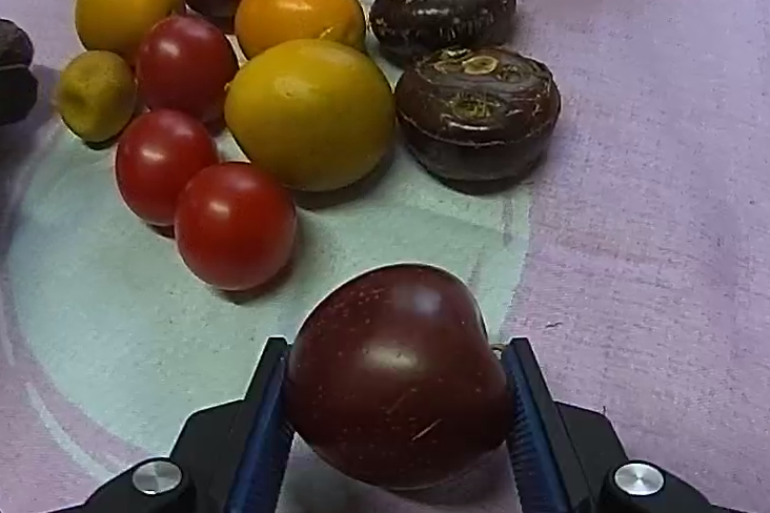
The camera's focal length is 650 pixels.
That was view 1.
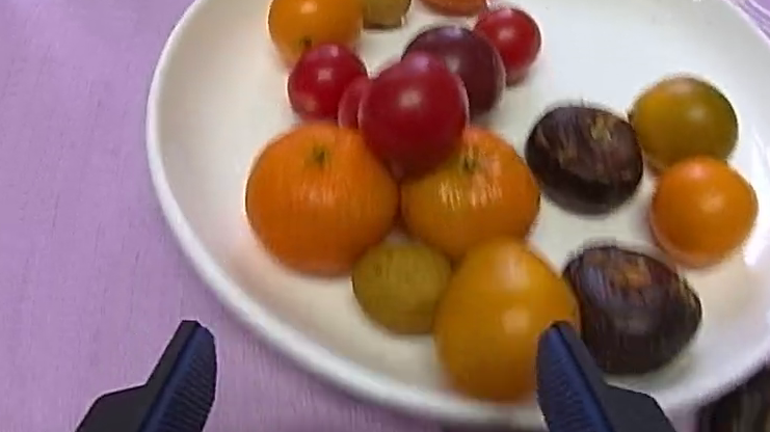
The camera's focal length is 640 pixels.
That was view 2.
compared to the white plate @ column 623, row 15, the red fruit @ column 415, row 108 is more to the left in this shot.
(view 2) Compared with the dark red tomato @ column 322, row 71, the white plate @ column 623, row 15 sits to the right in the photo.
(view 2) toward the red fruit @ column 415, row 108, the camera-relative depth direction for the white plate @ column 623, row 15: closer
